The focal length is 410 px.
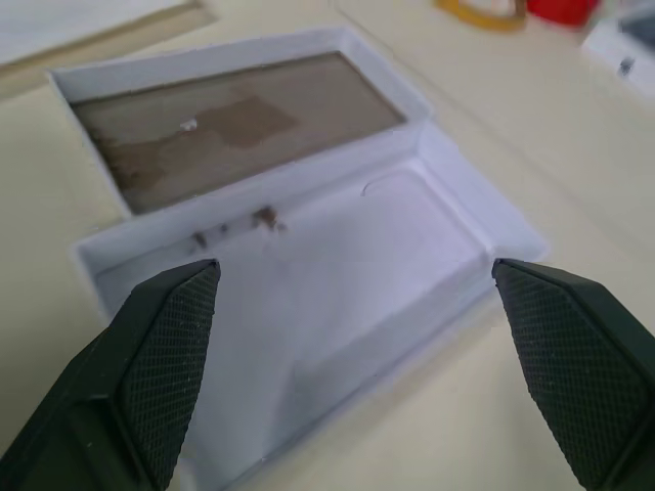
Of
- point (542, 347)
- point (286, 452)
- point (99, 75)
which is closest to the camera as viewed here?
point (542, 347)

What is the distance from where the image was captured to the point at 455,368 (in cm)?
18.0

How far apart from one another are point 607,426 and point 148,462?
7.2 cm

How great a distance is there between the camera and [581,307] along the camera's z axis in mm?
70

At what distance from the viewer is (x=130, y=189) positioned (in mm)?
185

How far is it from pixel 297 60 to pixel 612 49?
1.029ft

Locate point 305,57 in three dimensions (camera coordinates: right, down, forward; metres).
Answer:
(-0.012, -0.135, 0.288)

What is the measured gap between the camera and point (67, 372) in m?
0.059

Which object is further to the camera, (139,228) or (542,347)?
(139,228)

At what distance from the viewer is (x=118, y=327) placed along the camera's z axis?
0.065m

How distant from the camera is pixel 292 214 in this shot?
20.8 cm

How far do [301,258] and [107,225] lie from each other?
0.086 m

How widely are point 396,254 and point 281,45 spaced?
0.169 meters

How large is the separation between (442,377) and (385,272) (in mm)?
55

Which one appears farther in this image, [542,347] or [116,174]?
[116,174]

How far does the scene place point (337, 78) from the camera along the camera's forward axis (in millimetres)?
283

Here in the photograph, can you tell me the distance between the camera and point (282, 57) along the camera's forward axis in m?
0.279

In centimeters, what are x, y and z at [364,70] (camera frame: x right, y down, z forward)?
(3.2, -13.0, 29.7)

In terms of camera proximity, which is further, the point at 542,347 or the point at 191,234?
the point at 191,234

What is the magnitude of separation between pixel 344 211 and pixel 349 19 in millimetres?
206

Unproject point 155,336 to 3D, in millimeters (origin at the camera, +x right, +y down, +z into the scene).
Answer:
(-27, 15, 66)

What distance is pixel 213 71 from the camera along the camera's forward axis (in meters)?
0.250

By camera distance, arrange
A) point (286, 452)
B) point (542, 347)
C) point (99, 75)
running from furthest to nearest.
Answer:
point (99, 75) → point (286, 452) → point (542, 347)
